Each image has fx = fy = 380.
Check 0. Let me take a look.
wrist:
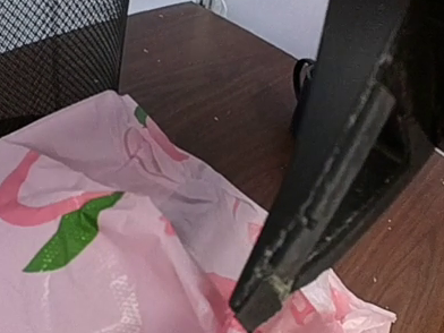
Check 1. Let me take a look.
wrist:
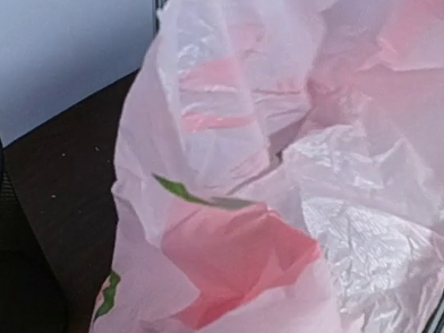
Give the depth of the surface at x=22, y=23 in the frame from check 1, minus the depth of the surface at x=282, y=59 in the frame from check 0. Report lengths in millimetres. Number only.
-114
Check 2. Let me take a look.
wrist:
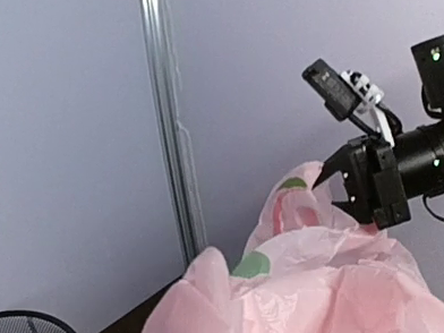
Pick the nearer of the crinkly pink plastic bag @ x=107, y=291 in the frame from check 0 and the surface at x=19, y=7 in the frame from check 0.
crinkly pink plastic bag @ x=107, y=291 in the frame from check 0
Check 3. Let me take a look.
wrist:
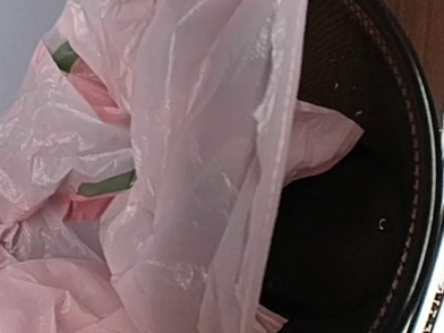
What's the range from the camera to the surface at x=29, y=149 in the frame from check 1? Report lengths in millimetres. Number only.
607
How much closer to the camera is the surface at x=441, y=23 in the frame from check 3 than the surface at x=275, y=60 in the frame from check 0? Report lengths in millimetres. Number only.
280
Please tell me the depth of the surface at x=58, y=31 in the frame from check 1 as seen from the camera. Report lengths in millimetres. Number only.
584
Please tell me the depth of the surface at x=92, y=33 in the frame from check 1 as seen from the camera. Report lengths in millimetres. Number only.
643
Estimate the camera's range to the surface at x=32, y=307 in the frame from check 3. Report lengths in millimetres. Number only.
162
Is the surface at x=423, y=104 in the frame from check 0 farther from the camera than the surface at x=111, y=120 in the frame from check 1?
No
